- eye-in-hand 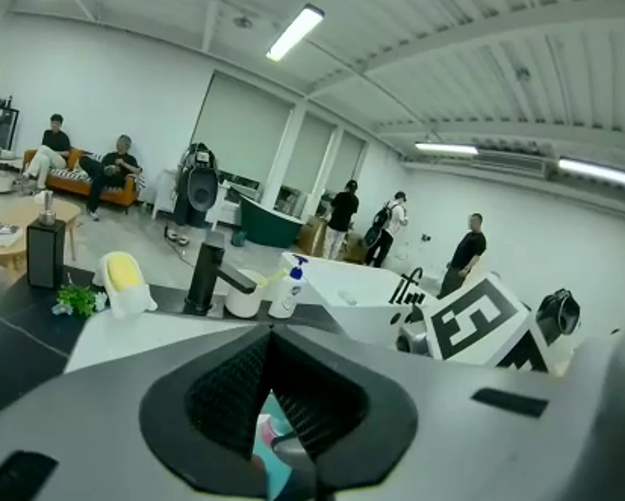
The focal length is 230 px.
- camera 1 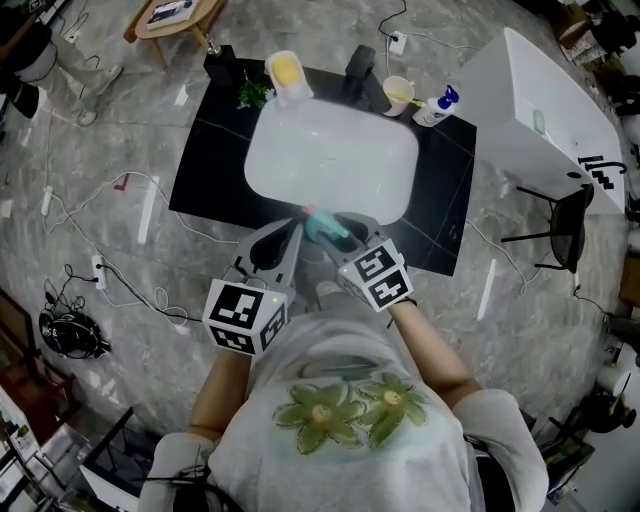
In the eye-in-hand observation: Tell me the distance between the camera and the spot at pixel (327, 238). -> Approximately 12.1 ft.
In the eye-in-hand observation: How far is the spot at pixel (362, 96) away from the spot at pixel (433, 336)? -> Approximately 12.5 ft.
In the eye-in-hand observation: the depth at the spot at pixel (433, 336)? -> Approximately 0.5 ft.
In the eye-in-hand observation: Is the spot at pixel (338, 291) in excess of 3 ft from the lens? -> Yes.
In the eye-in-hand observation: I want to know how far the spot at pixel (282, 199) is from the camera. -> Approximately 13.1 ft.
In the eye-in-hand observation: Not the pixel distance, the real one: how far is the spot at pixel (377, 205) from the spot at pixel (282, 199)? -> Approximately 7.0 ft.
